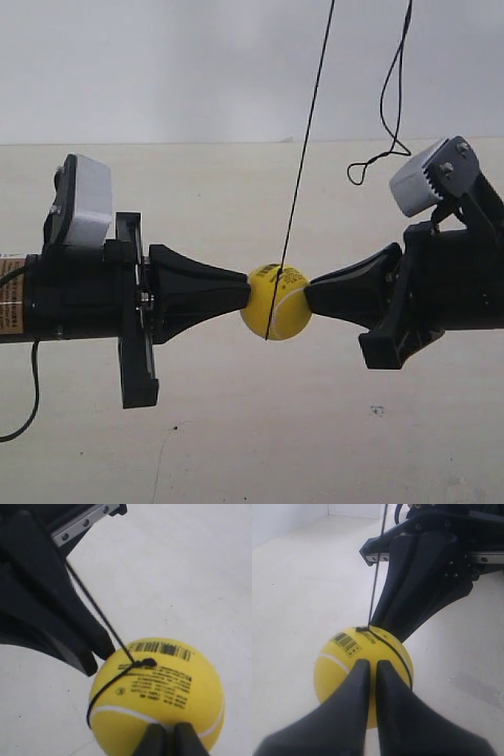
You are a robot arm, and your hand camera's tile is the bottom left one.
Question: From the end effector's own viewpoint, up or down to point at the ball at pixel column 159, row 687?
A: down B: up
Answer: B

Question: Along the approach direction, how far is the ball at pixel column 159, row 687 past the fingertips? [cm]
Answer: 0.5 centimetres.

